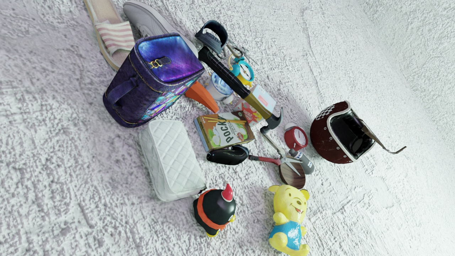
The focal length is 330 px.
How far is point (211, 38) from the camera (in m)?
0.98
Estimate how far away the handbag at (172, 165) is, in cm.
79.6
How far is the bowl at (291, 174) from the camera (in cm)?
108.3
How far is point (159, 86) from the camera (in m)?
0.70
